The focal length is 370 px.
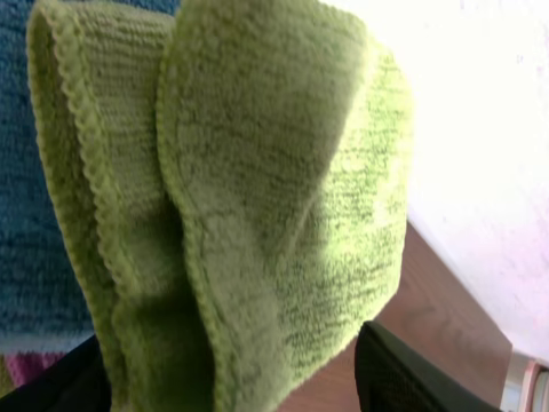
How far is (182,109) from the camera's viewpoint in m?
0.074

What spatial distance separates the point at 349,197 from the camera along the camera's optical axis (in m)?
0.128

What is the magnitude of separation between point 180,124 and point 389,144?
0.092 m

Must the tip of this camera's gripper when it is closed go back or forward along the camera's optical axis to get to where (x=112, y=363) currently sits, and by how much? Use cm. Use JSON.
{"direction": "back", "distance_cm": 2.4}

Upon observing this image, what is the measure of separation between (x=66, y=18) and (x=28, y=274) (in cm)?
5.4

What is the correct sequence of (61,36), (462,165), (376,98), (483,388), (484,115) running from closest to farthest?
(61,36)
(376,98)
(484,115)
(462,165)
(483,388)

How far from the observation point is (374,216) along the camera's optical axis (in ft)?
0.464

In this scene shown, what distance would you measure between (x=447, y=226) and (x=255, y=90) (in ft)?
1.566

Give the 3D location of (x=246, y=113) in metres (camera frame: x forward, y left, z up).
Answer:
(0.085, 0.007, 0.021)

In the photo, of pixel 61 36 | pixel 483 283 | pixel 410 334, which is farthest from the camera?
pixel 483 283

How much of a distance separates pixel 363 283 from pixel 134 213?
9.3 cm

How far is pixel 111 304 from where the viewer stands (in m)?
0.070

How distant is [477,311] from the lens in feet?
2.353

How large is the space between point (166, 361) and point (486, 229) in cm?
50.2

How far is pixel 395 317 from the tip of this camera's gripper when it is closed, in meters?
0.407

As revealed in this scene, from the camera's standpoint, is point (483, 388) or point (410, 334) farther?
point (483, 388)

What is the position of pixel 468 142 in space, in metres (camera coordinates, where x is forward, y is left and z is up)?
(0.345, -0.172, 0.057)

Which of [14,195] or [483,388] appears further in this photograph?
[483,388]

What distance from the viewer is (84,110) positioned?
0.063 metres

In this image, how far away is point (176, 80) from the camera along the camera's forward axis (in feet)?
0.237

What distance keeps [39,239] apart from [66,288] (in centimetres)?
1.3

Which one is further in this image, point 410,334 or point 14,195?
point 410,334

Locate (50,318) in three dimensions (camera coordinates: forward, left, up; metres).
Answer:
(0.083, 0.053, -0.027)

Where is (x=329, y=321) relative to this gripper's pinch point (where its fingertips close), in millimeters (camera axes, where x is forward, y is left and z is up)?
(26, -27, -3)

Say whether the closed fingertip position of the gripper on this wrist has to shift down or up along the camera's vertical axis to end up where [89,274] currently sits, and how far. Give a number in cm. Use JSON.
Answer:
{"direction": "up", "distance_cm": 2.1}

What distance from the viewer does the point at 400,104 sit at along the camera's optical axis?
142 millimetres

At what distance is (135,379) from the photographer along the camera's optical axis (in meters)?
0.069
